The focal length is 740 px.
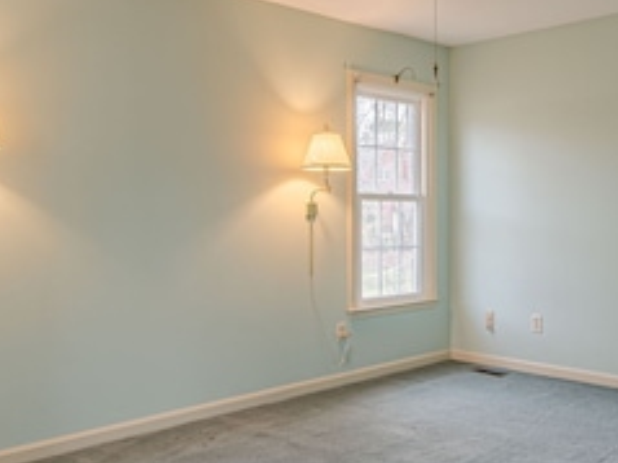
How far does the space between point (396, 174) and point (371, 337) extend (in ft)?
4.00

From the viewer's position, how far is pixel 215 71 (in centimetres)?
434

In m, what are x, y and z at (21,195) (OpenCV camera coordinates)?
(-1.34, -0.18, 3.67)

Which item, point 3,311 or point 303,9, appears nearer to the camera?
point 3,311

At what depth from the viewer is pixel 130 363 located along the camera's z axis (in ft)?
13.2

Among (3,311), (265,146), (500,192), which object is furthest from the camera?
(500,192)

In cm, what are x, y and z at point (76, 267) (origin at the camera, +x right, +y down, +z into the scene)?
(-114, 17, 384)

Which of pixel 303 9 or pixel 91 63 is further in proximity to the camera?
pixel 303 9

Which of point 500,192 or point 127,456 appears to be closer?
point 127,456

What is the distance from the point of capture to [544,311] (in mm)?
5139

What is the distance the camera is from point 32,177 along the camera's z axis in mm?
3699

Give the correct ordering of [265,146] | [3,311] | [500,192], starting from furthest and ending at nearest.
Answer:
1. [500,192]
2. [265,146]
3. [3,311]

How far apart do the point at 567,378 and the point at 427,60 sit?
2570mm

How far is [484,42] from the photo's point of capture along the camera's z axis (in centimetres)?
549

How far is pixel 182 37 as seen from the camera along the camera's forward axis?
4193 millimetres

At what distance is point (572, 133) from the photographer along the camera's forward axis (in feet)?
16.3

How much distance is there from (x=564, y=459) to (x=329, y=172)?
91.2 inches

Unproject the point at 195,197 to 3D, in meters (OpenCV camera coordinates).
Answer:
(-0.62, -0.20, 4.28)

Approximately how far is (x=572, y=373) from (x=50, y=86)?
3.73 meters

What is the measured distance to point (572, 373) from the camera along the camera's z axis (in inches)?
196

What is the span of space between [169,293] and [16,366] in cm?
85

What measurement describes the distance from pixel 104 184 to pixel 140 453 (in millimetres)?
1363

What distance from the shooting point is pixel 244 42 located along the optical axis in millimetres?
4457
